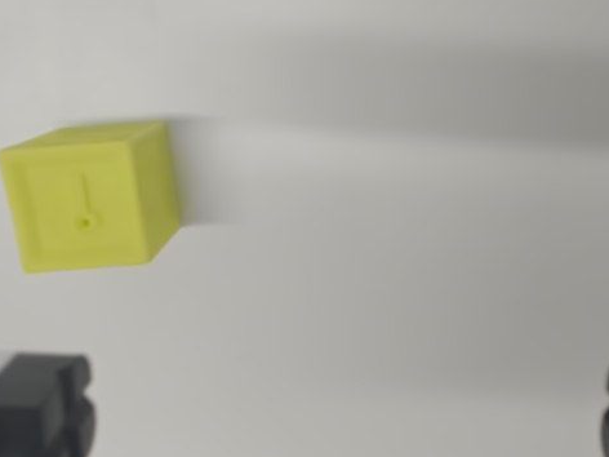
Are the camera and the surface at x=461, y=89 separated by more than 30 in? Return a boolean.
false
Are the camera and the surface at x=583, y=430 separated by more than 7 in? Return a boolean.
true
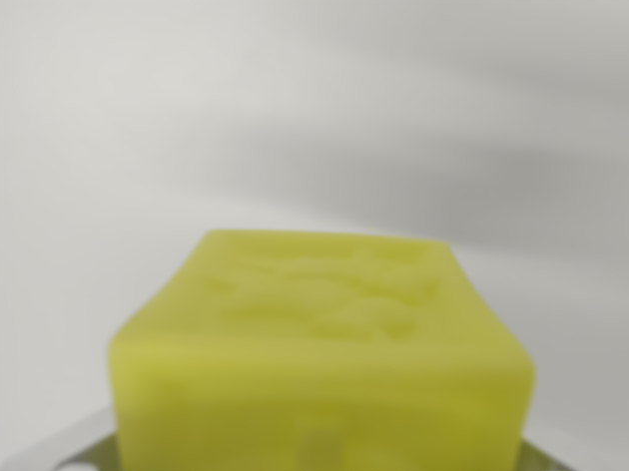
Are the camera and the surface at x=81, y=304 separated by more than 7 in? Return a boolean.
true
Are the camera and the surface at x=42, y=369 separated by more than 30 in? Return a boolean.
false
